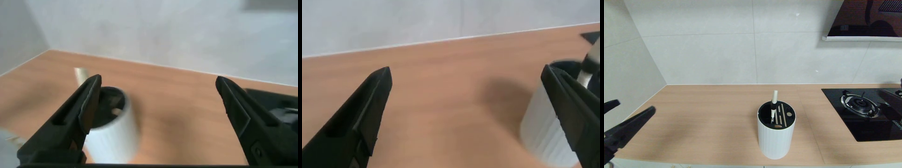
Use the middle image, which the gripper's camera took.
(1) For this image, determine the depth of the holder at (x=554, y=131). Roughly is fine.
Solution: Around 42cm
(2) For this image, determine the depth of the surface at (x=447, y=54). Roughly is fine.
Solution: Around 81cm
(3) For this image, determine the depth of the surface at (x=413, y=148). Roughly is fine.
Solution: Around 52cm
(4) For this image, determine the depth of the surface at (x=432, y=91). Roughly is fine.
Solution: Around 66cm
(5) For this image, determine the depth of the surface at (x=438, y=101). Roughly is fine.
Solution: Around 63cm
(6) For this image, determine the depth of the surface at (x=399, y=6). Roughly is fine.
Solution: Around 75cm
